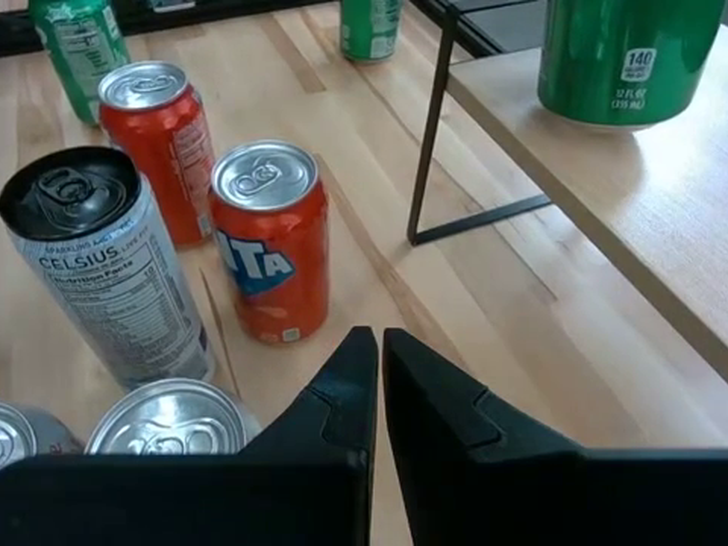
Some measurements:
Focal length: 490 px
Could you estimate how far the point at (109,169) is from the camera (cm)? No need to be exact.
approx. 20cm

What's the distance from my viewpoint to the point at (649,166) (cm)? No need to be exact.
approx. 23cm

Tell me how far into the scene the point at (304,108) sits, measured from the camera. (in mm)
approx. 503mm

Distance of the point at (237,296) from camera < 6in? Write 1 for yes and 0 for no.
0

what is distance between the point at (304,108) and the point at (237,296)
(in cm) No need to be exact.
approx. 28cm

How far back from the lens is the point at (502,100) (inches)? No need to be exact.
approx. 10in

